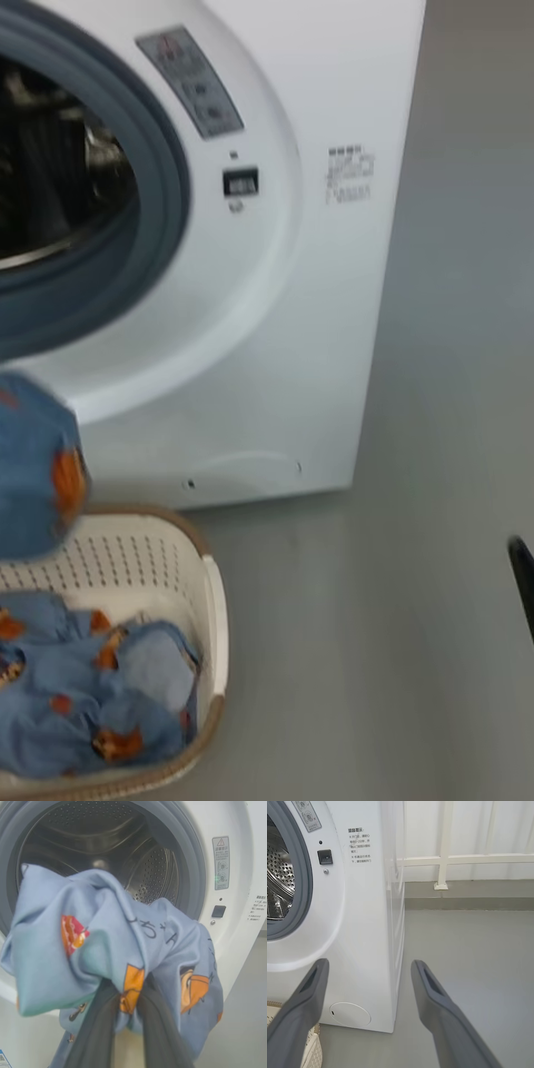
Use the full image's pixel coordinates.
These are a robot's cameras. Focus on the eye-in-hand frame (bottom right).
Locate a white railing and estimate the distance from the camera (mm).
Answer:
(515, 858), 1096 mm

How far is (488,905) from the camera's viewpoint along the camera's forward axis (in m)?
1.105

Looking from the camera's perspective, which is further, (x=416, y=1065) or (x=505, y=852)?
(x=505, y=852)

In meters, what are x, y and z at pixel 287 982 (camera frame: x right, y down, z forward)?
(-0.263, 0.114, 0.458)

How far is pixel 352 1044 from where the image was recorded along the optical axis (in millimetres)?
526

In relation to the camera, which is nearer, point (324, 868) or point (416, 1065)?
point (324, 868)

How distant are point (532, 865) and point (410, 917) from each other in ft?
2.335

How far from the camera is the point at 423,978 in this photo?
94 mm

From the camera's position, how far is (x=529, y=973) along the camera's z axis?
2.457ft

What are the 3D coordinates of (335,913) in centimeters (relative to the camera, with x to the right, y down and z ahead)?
(-11.6, -3.7, 36.0)

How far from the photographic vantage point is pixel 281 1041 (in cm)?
5.7

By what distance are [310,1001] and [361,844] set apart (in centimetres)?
25.5

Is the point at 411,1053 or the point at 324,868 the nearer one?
the point at 324,868

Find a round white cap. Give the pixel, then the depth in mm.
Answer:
[350,1014], 501 mm

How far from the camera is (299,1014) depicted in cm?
6.7

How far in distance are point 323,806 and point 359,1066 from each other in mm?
530

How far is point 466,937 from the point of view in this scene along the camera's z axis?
3.042 ft

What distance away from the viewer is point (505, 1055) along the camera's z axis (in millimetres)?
525

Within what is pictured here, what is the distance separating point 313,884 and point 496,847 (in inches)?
40.91
